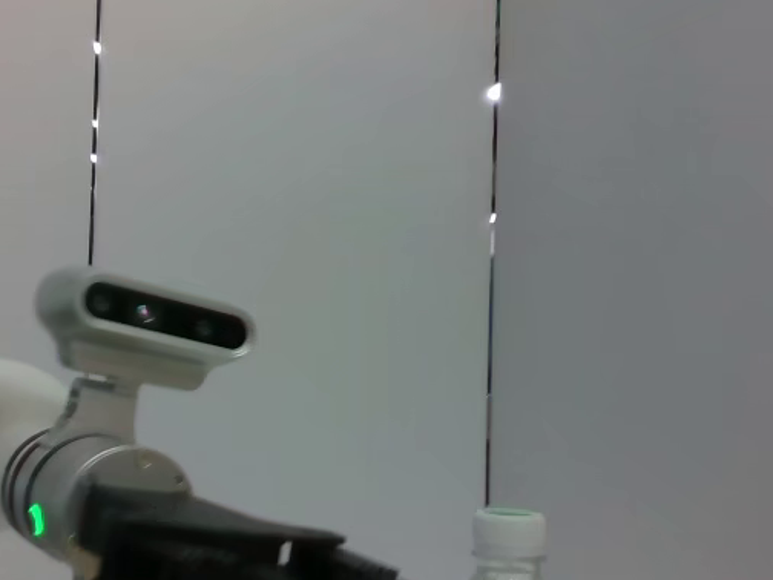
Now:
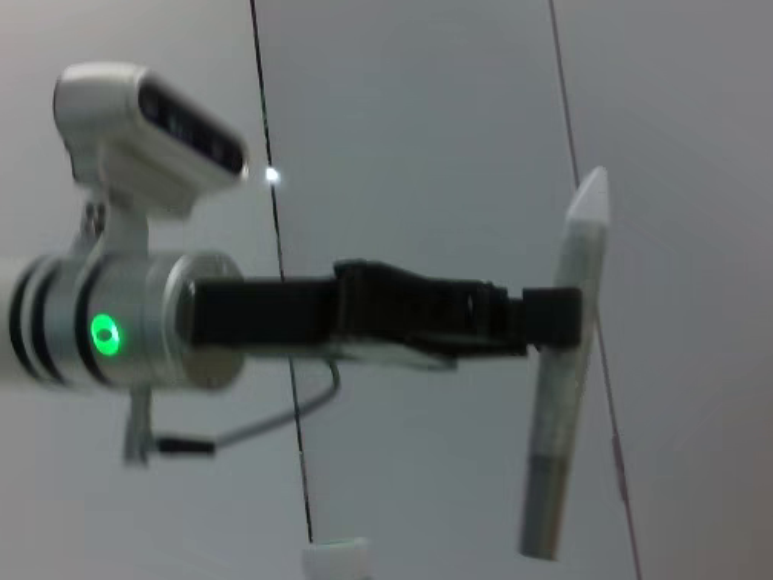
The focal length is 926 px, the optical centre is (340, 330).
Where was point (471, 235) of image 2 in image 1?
[709, 190]
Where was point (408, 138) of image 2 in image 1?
[651, 75]
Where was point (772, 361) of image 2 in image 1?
out of view
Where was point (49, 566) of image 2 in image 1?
[231, 471]
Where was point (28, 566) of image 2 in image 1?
[212, 468]
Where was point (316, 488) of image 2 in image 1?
[499, 436]
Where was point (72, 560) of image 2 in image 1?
[253, 469]
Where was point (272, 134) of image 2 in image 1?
[500, 59]
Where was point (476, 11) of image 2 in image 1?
out of view
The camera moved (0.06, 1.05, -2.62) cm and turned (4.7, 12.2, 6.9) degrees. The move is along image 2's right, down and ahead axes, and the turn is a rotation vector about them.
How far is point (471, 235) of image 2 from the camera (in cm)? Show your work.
In image 1: (709, 190)
Lens distortion: small
Corrected for the turn = (709, 190) rotated by (-4.7, -12.2, -6.9) degrees = (480, 244)
Shift in x = 480 - 471 = 9 px, too small to triangulate
Estimated depth: about 79.3 cm
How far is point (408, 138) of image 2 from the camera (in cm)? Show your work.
In image 1: (651, 75)
Lens distortion: small
Corrected for the turn = (651, 75) rotated by (-4.7, -12.2, -6.9) degrees = (414, 143)
Shift in x = 414 - 408 = 6 px, too small to triangulate
Estimated depth: about 85.6 cm
